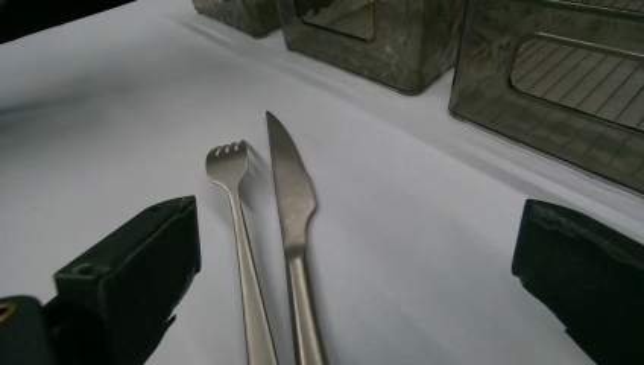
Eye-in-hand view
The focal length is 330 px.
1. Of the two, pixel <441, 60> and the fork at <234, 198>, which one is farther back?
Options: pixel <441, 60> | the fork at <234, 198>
pixel <441, 60>
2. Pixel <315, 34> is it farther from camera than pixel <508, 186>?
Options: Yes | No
Yes
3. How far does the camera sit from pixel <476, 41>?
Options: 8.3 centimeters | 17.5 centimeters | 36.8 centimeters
17.5 centimeters
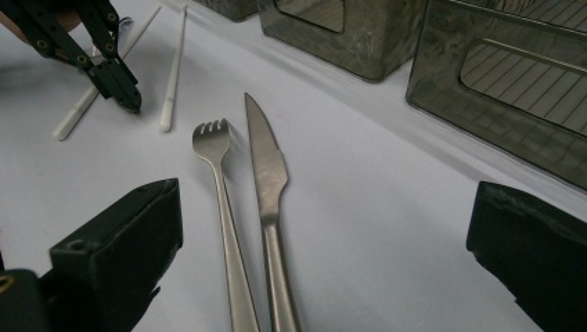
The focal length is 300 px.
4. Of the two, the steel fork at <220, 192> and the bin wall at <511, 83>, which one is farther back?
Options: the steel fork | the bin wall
the bin wall
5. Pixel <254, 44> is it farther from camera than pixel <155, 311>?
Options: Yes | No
Yes
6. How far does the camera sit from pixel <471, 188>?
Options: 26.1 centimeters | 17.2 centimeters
17.2 centimeters
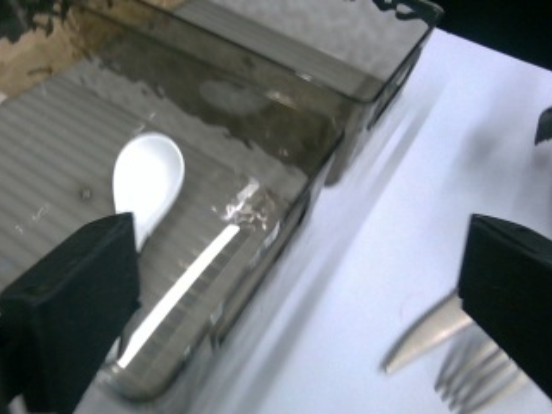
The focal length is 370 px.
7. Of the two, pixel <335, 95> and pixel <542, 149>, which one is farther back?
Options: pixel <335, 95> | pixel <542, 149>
pixel <542, 149>
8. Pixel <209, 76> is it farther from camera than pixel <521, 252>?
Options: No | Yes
Yes
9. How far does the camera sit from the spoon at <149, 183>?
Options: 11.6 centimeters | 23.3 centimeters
23.3 centimeters
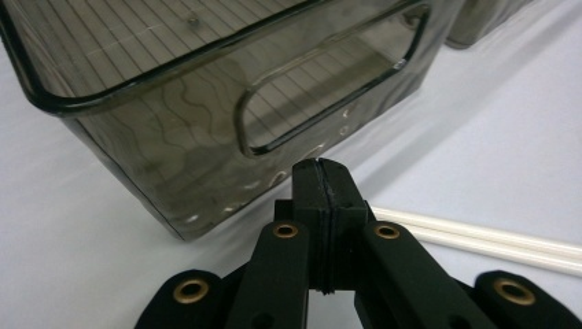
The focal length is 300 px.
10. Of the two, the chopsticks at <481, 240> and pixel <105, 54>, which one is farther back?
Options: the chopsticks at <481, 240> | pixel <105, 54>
pixel <105, 54>
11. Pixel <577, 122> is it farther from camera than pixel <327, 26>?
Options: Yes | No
Yes
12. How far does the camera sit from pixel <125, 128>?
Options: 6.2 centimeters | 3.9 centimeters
6.2 centimeters
